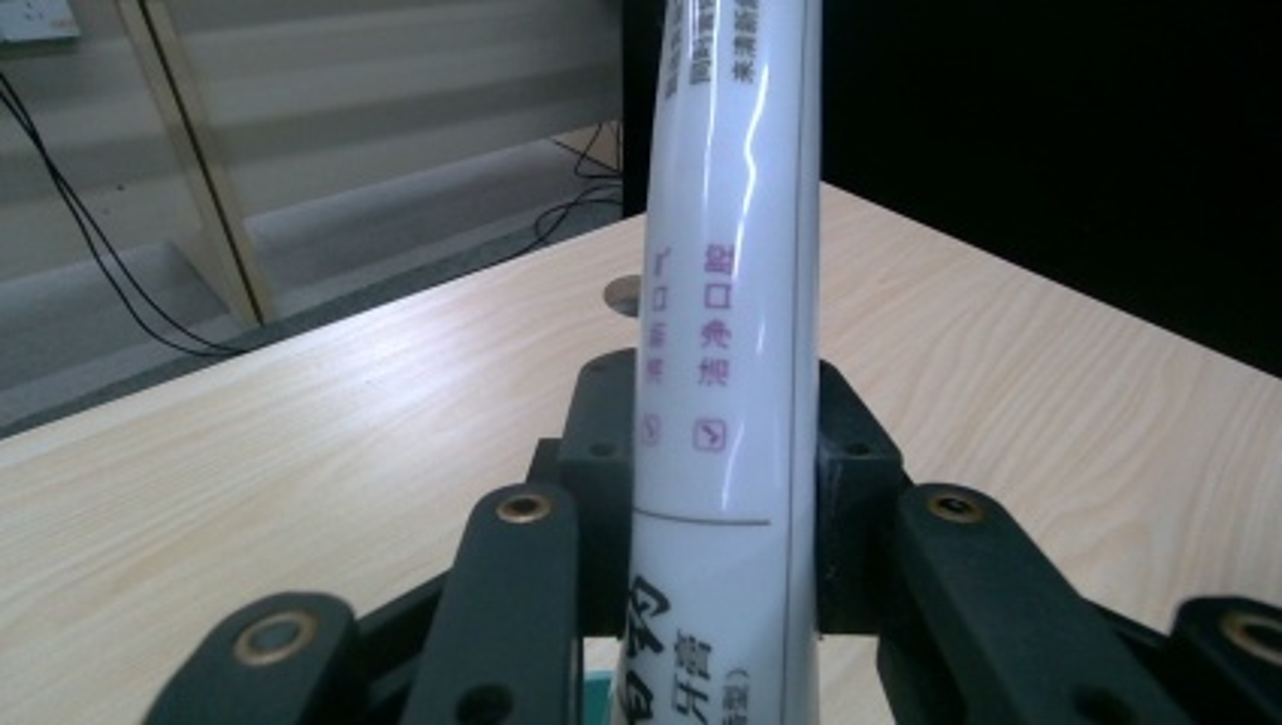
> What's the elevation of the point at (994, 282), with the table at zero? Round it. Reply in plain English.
The point at (994, 282) is 0cm above the table.
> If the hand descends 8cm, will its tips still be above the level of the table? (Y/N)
Y
